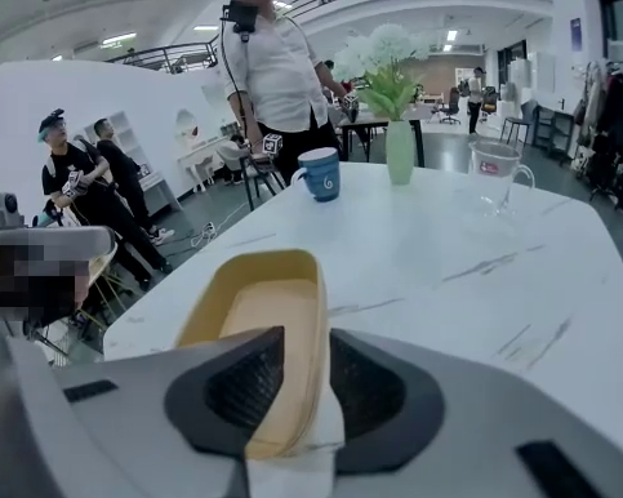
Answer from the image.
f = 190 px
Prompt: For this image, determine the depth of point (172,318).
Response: About 241 millimeters

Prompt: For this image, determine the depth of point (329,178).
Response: About 340 millimeters

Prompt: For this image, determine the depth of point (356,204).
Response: About 349 millimeters

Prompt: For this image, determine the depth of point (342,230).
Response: About 303 millimeters

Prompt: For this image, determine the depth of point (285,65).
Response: About 622 millimeters

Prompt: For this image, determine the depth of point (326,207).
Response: About 365 millimeters

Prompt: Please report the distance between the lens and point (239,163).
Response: About 1691 millimeters

